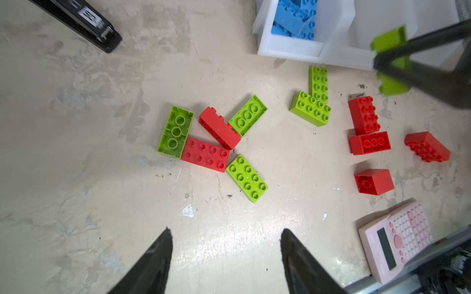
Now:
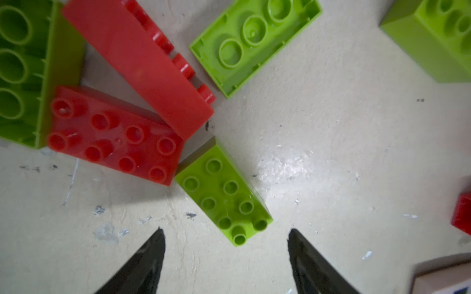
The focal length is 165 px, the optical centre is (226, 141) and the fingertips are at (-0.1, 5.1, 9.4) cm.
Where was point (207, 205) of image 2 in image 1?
[240, 179]
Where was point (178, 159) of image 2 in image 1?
[227, 160]
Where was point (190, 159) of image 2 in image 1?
[232, 160]
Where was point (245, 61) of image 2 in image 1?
[246, 125]
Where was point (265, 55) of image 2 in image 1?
[252, 122]
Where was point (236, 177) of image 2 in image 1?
[250, 165]
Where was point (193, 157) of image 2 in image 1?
[233, 160]
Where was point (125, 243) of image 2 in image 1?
[197, 217]
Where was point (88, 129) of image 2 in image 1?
[197, 150]
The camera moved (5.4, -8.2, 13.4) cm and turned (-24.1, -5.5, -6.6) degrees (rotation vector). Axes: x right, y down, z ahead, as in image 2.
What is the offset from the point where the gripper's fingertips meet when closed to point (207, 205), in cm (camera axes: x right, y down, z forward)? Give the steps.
Same point in image 1: (240, 179)
Lens distortion: small
Corrected for the turn = (240, 179) rotated by (24.1, 5.5, 6.6) degrees = (256, 111)
Disparity in y = 111 - 205 = -94 px
Pixels from centre = 111 - 141 = -30 px
Depth = (focal length · move down - pixels from centre · move ahead) / disparity = (165 · (-8.2) - (-30) · 13.4) / (-94) = (-1353 - (-402)) / (-94) = -951 / (-94) = 10.1 cm
Right of the camera ≈ -1.1 cm
Down from the camera ≈ 3.6 cm
From the fingertips = (right, down, depth) - fingertips = (-1.1, 3.6, 10.1) - (-0.1, 5.1, 9.4) = (-1.0, -1.5, 0.7) cm
Between the fingers? maybe
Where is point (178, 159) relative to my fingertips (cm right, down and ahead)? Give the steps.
Same point in image 1: (227, 160)
Lens distortion: small
Corrected for the turn = (227, 160) rotated by (24.1, 5.5, 6.6) degrees = (245, 90)
Disparity in y = 90 - 159 = -69 px
Pixels from centre = 90 - 141 = -51 px
Depth = (focal length · move down - pixels from centre · move ahead) / disparity = (165 · (-8.2) - (-51) · 13.4) / (-69) = (-1353 - (-683.4)) / (-69) = -669.6 / (-69) = 9.7 cm
Right of the camera = (x - centre x) · depth / focal length = (178 - 226) · 9.7 / 165 = -2.8 cm
Down from the camera = (y - centre y) · depth / focal length = (159 - 141) · 9.7 / 165 = 1.1 cm
From the fingertips = (right, down, depth) - fingertips = (-2.8, 1.1, 9.7) - (-0.1, 5.1, 9.4) = (-2.7, -4.0, 0.3) cm
Between the fingers? no
